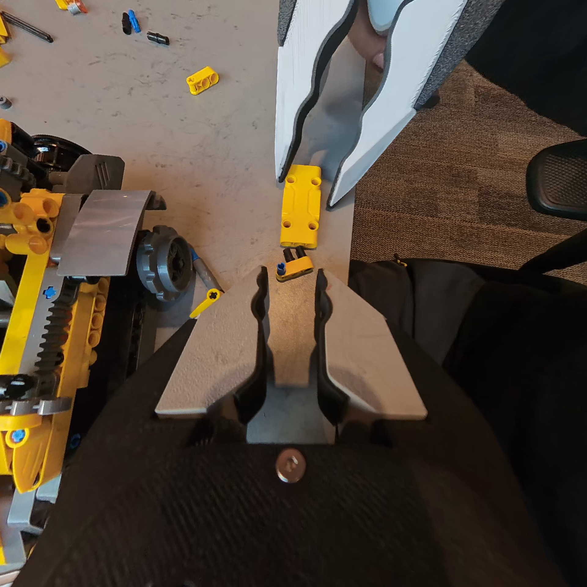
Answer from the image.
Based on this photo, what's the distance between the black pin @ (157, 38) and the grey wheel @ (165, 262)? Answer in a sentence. They're about 20.1 centimetres apart.
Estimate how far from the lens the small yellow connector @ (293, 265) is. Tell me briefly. Approximately 14.8 centimetres.
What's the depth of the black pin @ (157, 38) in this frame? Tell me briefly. Estimated at 19.1 centimetres.
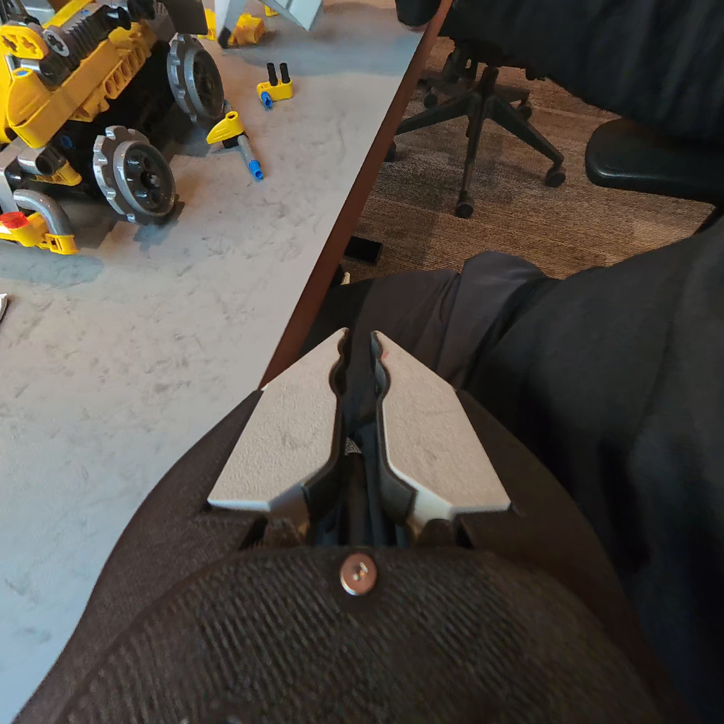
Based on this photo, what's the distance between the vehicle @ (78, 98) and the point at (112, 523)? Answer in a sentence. They're about 18.0 centimetres apart.
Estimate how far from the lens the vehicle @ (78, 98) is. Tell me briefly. Approximately 13.4 centimetres.
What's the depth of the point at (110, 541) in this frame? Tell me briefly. Estimated at 10.5 centimetres.
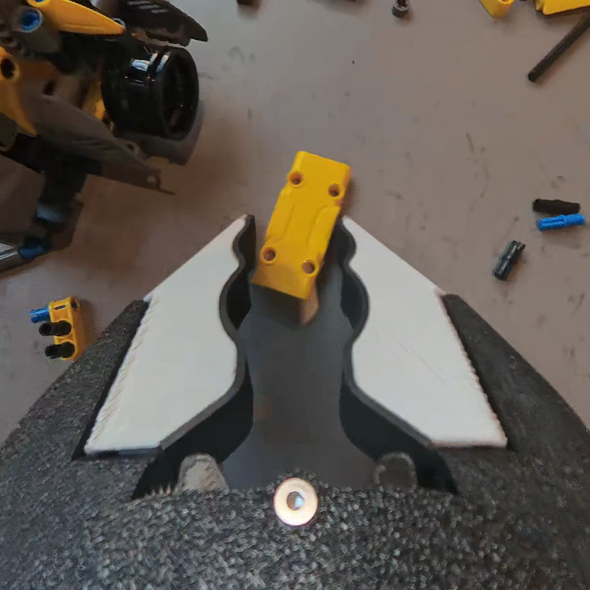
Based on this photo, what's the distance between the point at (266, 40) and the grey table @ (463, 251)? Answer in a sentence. They're about 12.6 centimetres apart.
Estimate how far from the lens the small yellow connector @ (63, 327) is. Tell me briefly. Approximately 14.0 centimetres.
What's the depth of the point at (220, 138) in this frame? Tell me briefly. Estimated at 15.5 centimetres.
